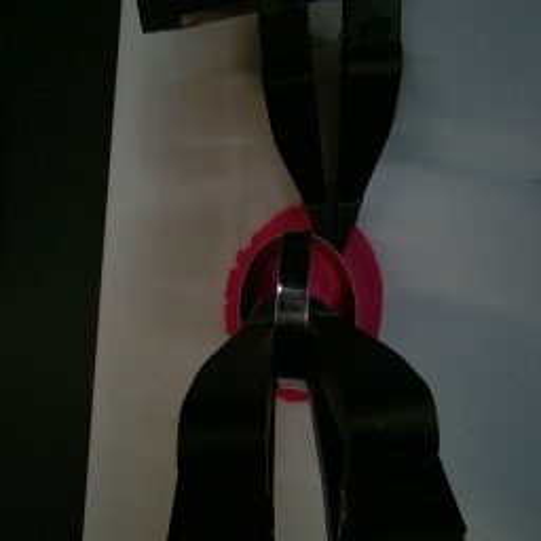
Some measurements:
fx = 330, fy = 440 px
For this image, determine the depth of the spot at pixel (201, 212).
Answer: Relative to the camera, the spot at pixel (201, 212) sits at a depth of 207 mm.
Estimate the distance between the camera and the spot at pixel (125, 372).
Answer: The spot at pixel (125, 372) lies at roughly 208 mm from the camera.
So how far away from us is the spot at pixel (119, 24) in this picture?
Answer: The spot at pixel (119, 24) sits 219 mm from the camera.
depth of the spot at pixel (138, 110)
Answer: The range from the camera to the spot at pixel (138, 110) is 215 mm.
Not the pixel distance, the real one: how far is the spot at pixel (138, 110) from the spot at pixel (125, 372)?
Answer: The distance from the spot at pixel (138, 110) to the spot at pixel (125, 372) is 127 mm.
